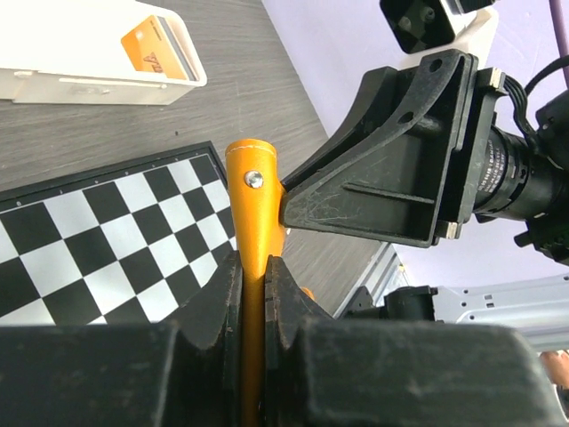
When pixel x=517, y=307 and pixel x=545, y=51 are compared by distance to the camera, the closer is pixel x=517, y=307.
Pixel x=517, y=307 lies at a distance from pixel x=184, y=81 of about 48 cm.
The distance from the camera to pixel x=147, y=96 is 42 cm.
Comparing pixel x=135, y=220 with pixel x=184, y=81, the nearer to the camera is pixel x=135, y=220.
The real-world distance between pixel x=252, y=194 and pixel x=147, y=96 is approximately 35 cm.
